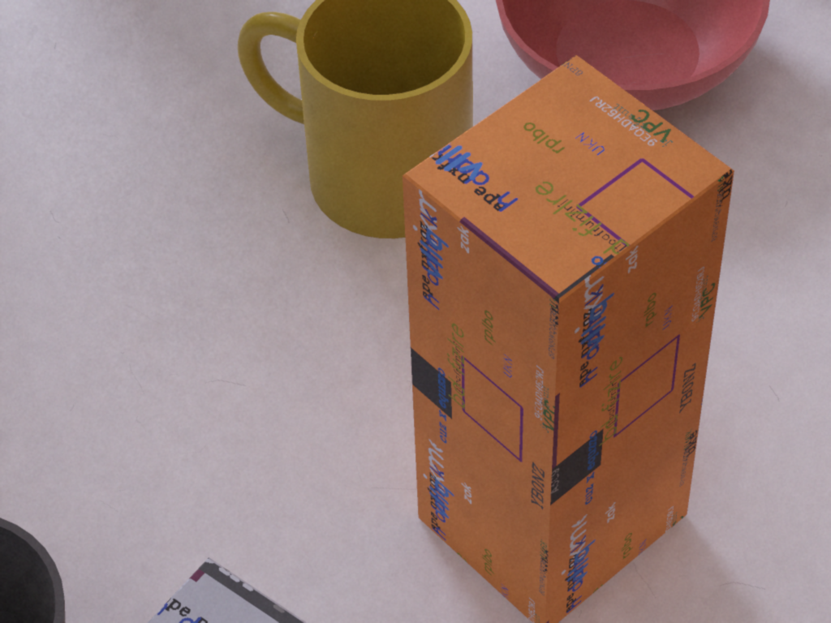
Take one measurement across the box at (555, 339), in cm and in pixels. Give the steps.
Real size ≈ 10.7 cm
Opposite edges: (409, 319), (708, 360)
Size in pixels = sqrt((708 - 409)^2 + (360 - 319)^2) = 302 px
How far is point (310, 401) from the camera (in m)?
0.867
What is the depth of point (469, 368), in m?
0.716
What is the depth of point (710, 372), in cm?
87.1
